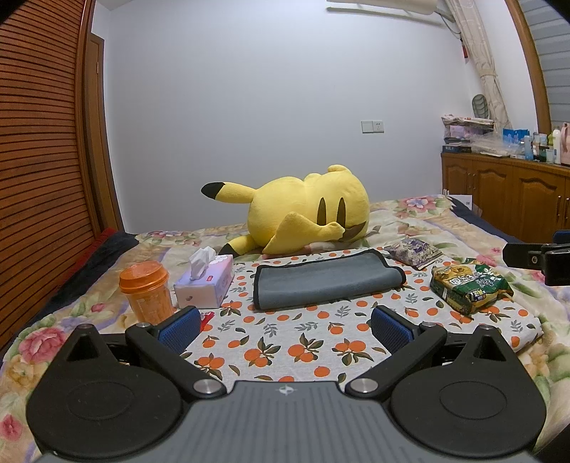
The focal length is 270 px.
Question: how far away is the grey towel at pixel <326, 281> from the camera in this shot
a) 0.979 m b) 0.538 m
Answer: b

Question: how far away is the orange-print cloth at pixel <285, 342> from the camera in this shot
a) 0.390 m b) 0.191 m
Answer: a

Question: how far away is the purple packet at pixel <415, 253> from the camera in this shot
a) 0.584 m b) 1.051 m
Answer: a

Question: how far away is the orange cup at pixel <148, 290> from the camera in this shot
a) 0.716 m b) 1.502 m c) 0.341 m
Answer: c

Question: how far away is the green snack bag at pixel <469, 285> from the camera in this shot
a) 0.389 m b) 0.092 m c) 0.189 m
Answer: a

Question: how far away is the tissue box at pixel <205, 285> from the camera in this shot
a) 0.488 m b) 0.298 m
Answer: a

